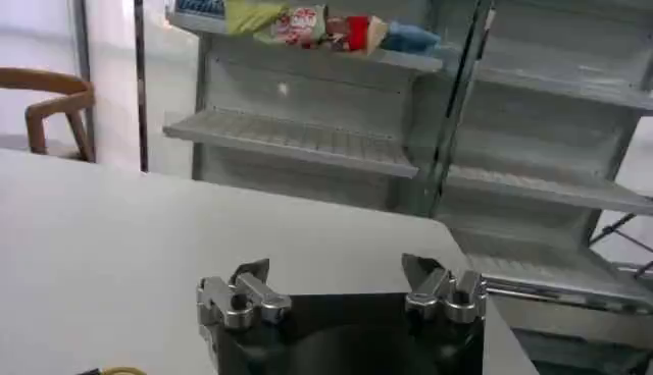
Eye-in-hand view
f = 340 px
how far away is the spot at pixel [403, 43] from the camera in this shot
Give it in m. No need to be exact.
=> 1.08 m
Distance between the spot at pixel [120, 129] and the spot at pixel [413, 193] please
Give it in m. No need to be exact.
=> 1.57 m
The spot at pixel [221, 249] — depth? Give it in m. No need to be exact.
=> 0.44 m
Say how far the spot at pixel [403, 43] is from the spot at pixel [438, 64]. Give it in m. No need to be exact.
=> 0.13 m
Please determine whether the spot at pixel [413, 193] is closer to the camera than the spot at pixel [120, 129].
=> yes
